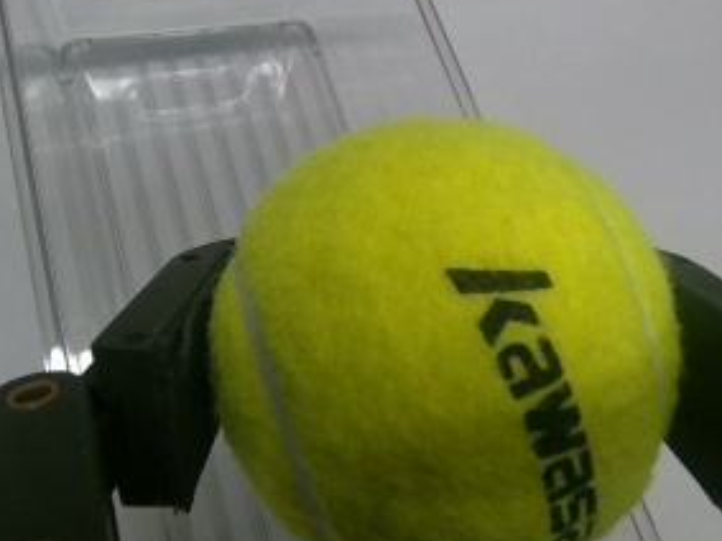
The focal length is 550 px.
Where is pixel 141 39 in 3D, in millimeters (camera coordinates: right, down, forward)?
(-82, -87, 207)

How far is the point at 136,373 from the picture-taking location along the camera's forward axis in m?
0.07

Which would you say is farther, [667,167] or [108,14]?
[667,167]

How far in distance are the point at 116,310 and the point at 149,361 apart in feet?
0.41

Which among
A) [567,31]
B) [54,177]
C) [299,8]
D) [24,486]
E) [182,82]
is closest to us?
[24,486]

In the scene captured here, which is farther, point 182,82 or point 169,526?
point 182,82

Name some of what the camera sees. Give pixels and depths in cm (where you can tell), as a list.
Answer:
- ball (445, 348)
- tray (172, 131): 19.9 cm

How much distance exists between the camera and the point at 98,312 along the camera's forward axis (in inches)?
6.88

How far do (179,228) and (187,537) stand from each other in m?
0.10

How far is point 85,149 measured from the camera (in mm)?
190

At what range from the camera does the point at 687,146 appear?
0.823 ft

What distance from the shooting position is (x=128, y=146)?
0.19 meters

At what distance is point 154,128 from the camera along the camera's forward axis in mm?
198

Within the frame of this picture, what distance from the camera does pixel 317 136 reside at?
0.21 meters

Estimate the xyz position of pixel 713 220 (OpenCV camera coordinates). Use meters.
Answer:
(0.155, -0.022, 0.240)

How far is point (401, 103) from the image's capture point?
0.22m

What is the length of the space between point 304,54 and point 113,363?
18.3 cm

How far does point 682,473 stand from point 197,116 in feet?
0.72
